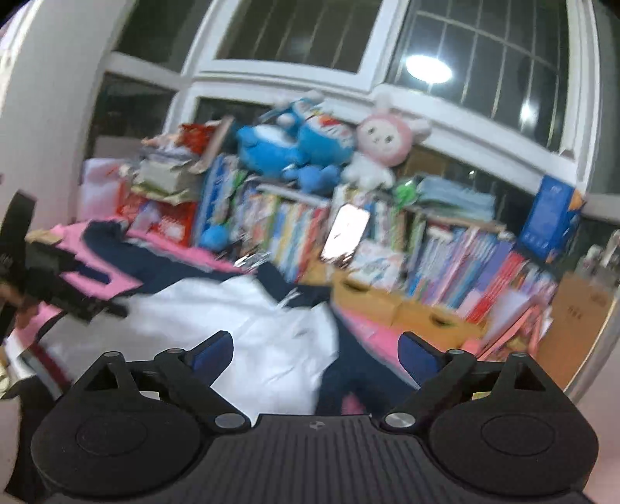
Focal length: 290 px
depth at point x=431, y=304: 68.2 cm.
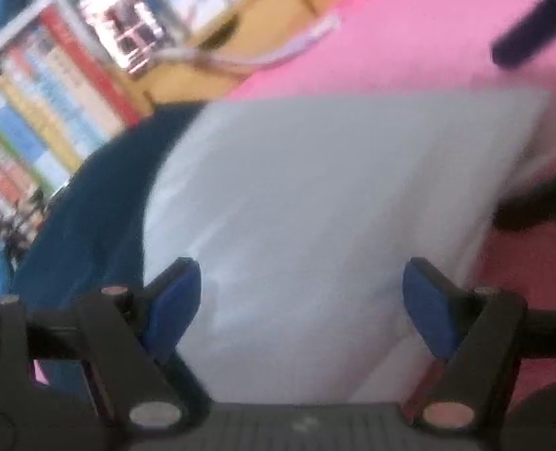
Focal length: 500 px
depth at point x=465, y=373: 7.2 cm.
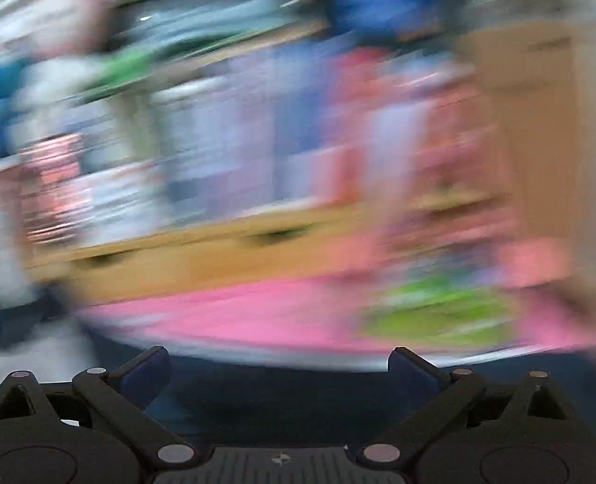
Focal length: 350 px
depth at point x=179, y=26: 38.8 cm.
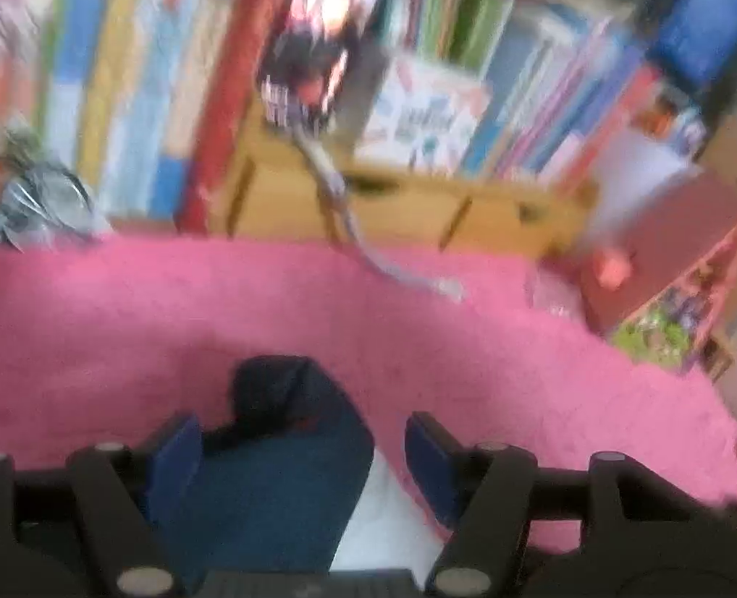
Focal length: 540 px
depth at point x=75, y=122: 33.7 cm.
